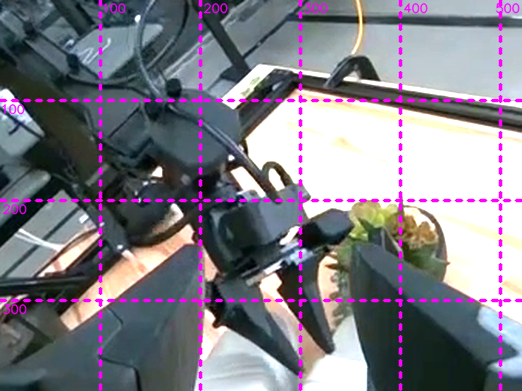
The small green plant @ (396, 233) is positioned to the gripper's right.
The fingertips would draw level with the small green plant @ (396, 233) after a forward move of 30.1 centimeters.
